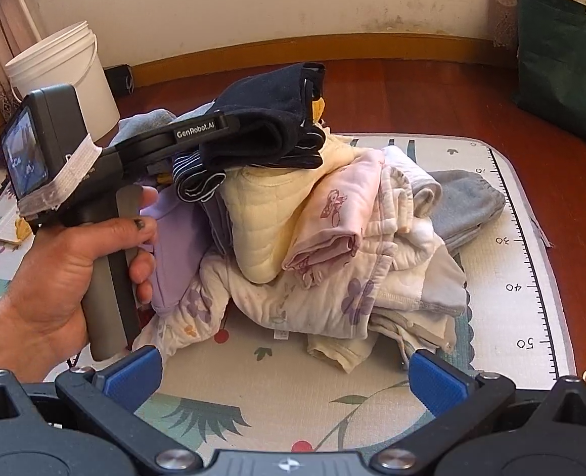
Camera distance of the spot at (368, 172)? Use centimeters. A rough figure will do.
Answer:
44 centimeters
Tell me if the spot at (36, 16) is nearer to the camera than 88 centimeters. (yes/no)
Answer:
no
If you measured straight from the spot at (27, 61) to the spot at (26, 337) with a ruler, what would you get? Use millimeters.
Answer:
1089 millimeters
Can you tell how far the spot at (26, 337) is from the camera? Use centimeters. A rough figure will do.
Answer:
20 centimeters
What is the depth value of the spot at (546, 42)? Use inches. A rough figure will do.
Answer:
29 inches
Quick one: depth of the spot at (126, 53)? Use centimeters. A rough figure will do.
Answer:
132 centimeters
